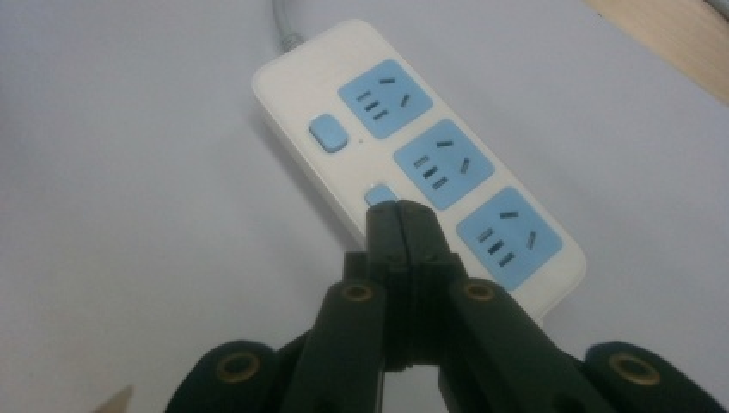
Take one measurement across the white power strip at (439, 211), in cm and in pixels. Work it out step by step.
True span ≈ 16.4 cm
Opposite edges: (291, 52), (538, 318)
Span in the image = √((538 - 291)² + (318 - 52)²) = 363 px
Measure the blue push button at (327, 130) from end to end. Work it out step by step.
True span ≈ 1.9 cm
Opposite edges: (317, 117), (341, 149)
Span in the image = √((341 - 317)² + (149 - 117)²) = 40 px
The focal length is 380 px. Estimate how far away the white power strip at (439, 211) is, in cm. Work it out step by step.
Distance from the camera = focal length · true span / span in the image = 380 · 16.4 / 363 = 17.2 cm
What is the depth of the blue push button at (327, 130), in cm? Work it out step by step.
Distance from the camera = focal length · true span / span in the image = 380 · 1.9 / 40 = 18.1 cm
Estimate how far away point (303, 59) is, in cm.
18.3
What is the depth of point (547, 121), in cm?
21.3
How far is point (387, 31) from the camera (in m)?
0.23
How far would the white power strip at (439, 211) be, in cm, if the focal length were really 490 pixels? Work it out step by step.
Distance from the camera = focal length · true span / span in the image = 490 · 16.4 / 363 = 22.1 cm
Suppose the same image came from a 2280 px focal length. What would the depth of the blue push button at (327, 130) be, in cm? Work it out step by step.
Distance from the camera = focal length · true span / span in the image = 2280 · 1.9 / 40 = 108.3 cm
